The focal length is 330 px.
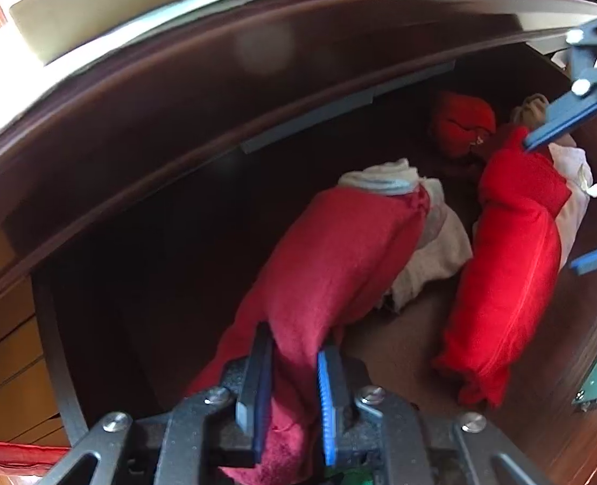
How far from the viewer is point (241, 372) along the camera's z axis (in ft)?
0.293

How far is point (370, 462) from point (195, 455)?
0.127 ft

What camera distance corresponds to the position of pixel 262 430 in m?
0.071

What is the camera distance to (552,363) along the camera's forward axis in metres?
0.174

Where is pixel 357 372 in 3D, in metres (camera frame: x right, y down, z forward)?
(0.017, 0.038, 0.091)

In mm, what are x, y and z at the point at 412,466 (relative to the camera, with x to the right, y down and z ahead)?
(23, 45, 52)

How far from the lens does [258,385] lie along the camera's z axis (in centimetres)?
8.3

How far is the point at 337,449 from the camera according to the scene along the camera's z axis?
0.063m

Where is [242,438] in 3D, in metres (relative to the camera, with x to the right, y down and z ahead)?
(-0.013, 0.046, 0.066)

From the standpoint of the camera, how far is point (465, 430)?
0.199ft

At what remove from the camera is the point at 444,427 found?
0.066 metres

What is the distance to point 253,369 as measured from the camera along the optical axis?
3.50 inches

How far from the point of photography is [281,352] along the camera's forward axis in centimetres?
10.3

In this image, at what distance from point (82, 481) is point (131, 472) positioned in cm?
1.3

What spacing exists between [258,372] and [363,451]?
0.125 ft
